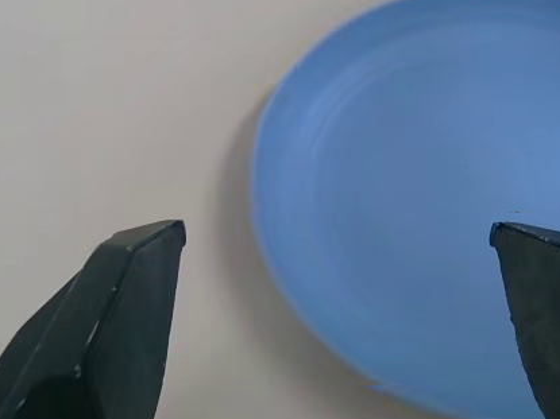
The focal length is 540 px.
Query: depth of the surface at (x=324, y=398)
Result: It's 17.6 centimetres away.
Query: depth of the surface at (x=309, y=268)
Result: It's 19.7 centimetres away.
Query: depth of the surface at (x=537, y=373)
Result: It's 8.6 centimetres away.
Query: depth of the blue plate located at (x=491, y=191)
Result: It's 20.4 centimetres away.
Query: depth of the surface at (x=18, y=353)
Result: It's 6.5 centimetres away.
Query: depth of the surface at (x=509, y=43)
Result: It's 23.1 centimetres away.
